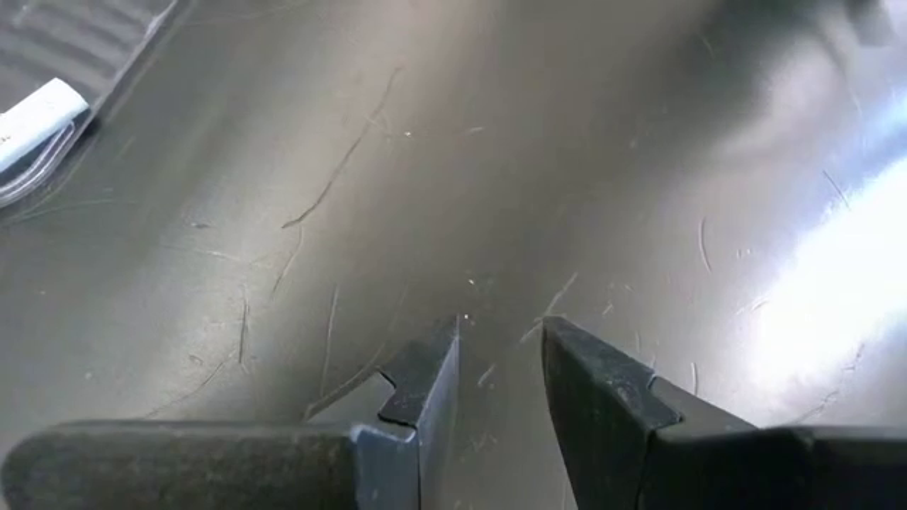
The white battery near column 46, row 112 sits 6.0 inches from the gripper's fingertips.
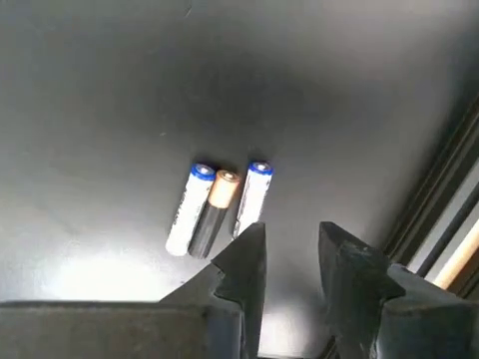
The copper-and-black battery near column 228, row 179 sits 1.5 inches from the gripper's fingertips.
